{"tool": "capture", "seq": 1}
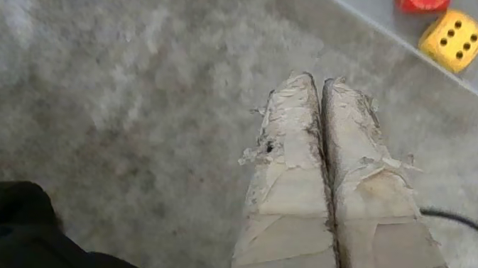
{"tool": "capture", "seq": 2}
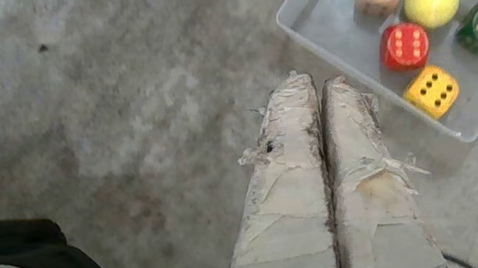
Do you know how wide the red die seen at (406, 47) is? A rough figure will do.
0.06 m.
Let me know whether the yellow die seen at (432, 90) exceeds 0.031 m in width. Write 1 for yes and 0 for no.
1
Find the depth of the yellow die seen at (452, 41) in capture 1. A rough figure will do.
0.45 m.
